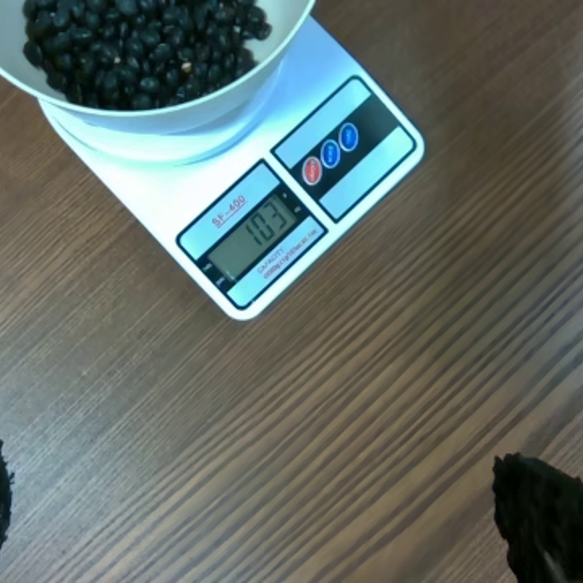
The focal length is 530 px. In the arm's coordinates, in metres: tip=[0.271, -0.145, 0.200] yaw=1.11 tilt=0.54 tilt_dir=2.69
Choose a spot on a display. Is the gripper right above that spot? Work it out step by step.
Display: at (261, 229)
Where the gripper would land: (267, 382)
Gap right in the image ≈ -0.003 m
Gap up in the image ≈ 0.085 m
Image right, in the arm's axes = (cos(yaw), sin(yaw)) = (cos(1.11), sin(1.11)) = (0.445, 0.896)
Image up, in the arm's axes = (-sin(yaw), cos(yaw)) = (-0.896, 0.445)
Move = gap right × image right + gap up × image up = -0.003 × (0.445, 0.896) + 0.085 × (-0.896, 0.445) = (-0.077, 0.035) m
New position = tip + move = (0.271, -0.145) + (-0.077, 0.035) = (0.194, -0.110) m
Length of the move = √((-0.077)² + 0.035²) = 0.085 m
Lined up (within 0.02 m)? 0.085 ≥ 0.02, so no
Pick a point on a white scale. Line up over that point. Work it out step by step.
White scale: at (248, 191)
Where the gripper would land: (267, 382)
Gap right in the image ≈ -0.010 m
Gap up in the image ≈ 0.106 m
Image right, in the arm's axes = (cos(yaw), sin(yaw)) = (cos(1.11), sin(1.11)) = (0.445, 0.896)
Image up, in the arm's axes = (-sin(yaw), cos(yaw)) = (-0.896, 0.445)
Move = gap right × image right + gap up × image up = -0.010 × (0.445, 0.896) + 0.106 × (-0.896, 0.445) = (-0.099, 0.038) m
New position = tip + move = (0.271, -0.145) + (-0.099, 0.038) = (0.172, -0.107) m
Length of the move = √((-0.099)² + 0.038²) = 0.106 m
Lined up already (within 0.02 m)? 0.106 ≥ 0.02, so no
